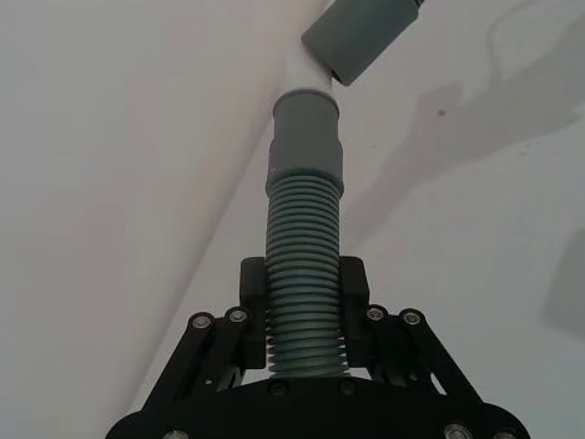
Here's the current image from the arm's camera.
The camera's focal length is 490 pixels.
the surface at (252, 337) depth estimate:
5.6 inches.
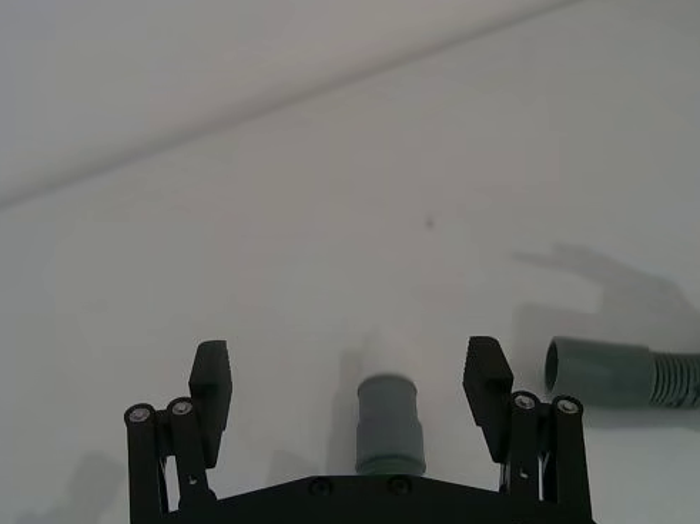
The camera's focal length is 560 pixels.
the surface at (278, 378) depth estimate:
12.0 inches.
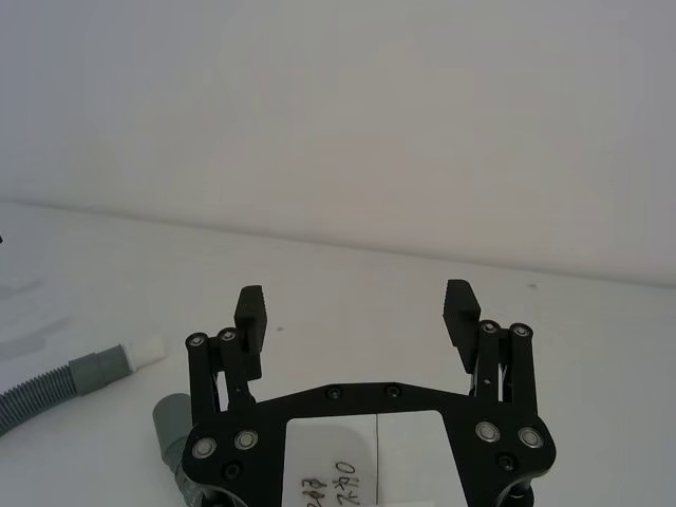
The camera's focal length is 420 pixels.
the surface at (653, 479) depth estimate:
12.6 inches.
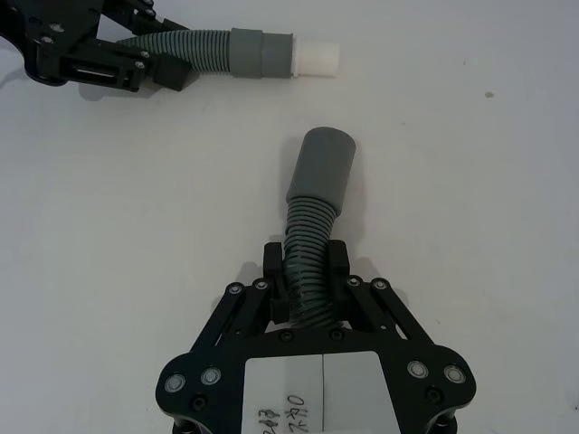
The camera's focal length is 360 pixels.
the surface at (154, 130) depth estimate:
8.4 inches.
